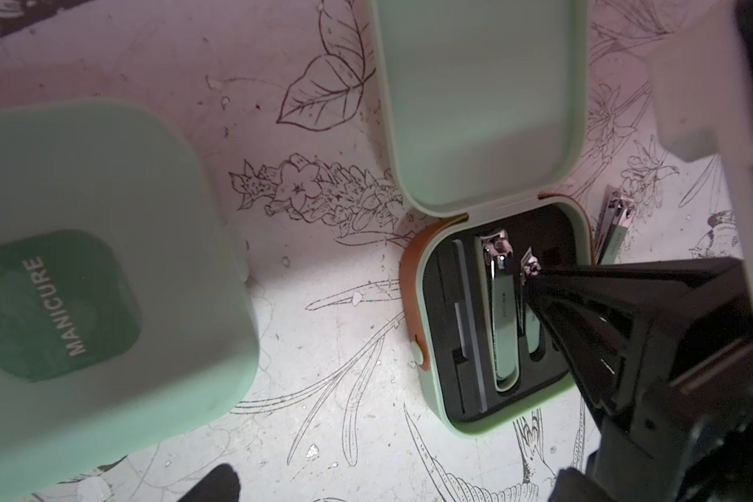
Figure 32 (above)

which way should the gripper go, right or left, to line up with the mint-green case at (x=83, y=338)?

left

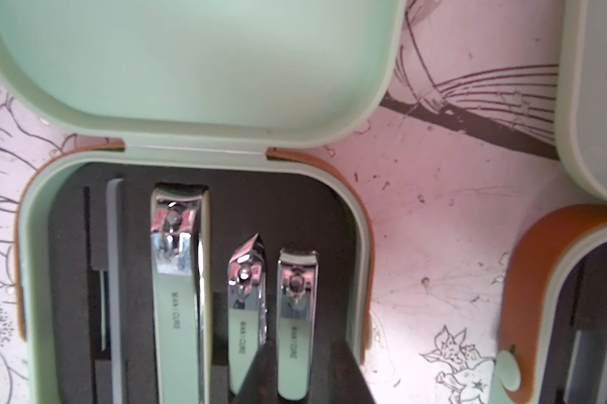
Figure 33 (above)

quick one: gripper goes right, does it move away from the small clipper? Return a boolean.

true

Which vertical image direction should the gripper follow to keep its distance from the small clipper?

down

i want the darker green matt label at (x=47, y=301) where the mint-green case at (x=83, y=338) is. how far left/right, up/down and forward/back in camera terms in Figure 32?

right by 0.7 cm, down by 1.2 cm, forward by 0.5 cm

